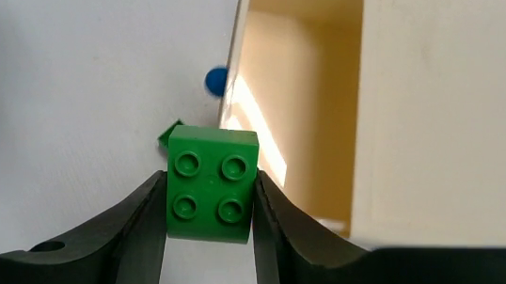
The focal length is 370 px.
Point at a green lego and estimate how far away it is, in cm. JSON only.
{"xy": [213, 161], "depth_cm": 13.1}
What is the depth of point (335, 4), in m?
0.242
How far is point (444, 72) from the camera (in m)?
0.192
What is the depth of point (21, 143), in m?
0.398
